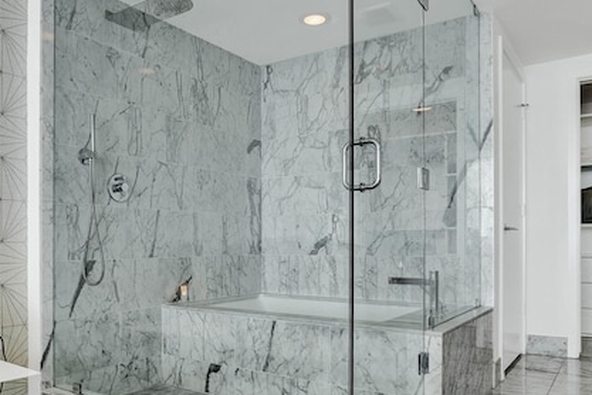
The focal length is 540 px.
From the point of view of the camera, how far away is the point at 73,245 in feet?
8.37

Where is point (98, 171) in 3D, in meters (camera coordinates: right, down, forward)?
(-0.96, -0.13, 2.58)

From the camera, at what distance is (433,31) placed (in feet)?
8.75

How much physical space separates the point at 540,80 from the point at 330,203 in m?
2.62

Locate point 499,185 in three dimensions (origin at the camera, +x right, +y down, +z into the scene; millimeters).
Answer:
(1235, -69, 3431)

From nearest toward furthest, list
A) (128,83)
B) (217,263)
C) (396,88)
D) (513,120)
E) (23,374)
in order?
(23,374)
(396,88)
(128,83)
(217,263)
(513,120)

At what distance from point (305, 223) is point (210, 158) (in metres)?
0.66

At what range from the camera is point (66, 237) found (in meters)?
2.55

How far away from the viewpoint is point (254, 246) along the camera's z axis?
332 centimetres

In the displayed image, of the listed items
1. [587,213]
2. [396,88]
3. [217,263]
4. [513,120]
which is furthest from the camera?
[587,213]

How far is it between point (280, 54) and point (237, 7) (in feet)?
1.47

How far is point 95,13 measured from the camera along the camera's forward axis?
2621 millimetres

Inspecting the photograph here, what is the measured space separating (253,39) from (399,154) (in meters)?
1.32

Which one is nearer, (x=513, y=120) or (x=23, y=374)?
(x=23, y=374)

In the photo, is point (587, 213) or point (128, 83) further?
point (587, 213)

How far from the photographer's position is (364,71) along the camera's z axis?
194cm

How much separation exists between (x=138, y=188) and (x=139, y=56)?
25.3 inches

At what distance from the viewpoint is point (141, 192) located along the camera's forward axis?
8.84ft

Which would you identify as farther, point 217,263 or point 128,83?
point 217,263

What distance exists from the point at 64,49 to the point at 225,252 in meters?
1.38

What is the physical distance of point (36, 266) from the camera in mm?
2465

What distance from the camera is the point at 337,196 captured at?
2.42 meters

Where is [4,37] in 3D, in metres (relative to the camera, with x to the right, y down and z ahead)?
(-1.35, -0.74, 2.47)
